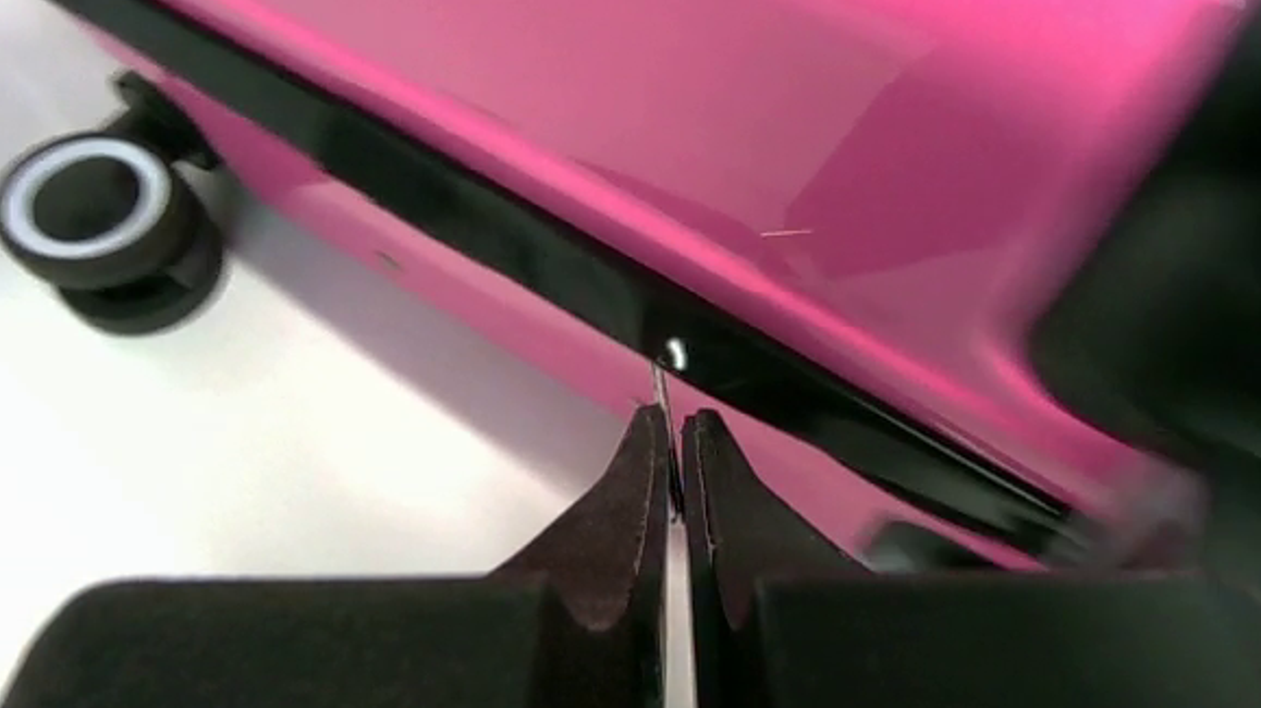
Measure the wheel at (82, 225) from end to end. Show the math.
True size ≈ 5.1 cm
Edges: (35, 273), (154, 154)
Size in the image = √((154 - 35)² + (273 - 154)²) = 168 px
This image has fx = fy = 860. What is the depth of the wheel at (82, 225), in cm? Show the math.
Distance = focal length × true size / size in the image = 860 × 5.1 / 168 = 26.1 cm
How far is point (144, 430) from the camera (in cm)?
27.5
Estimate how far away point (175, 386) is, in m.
0.28
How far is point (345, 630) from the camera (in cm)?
3.3
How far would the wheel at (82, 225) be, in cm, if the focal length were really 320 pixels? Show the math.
Distance = focal length × true size / size in the image = 320 × 5.1 / 168 = 9.7 cm
